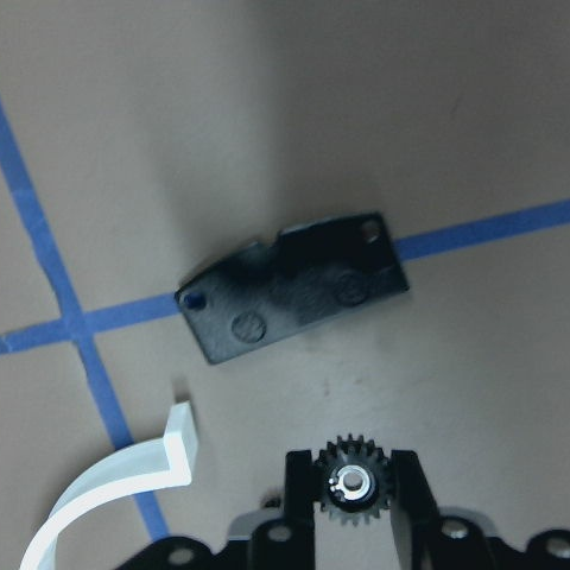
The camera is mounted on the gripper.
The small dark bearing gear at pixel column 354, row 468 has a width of 19 mm.
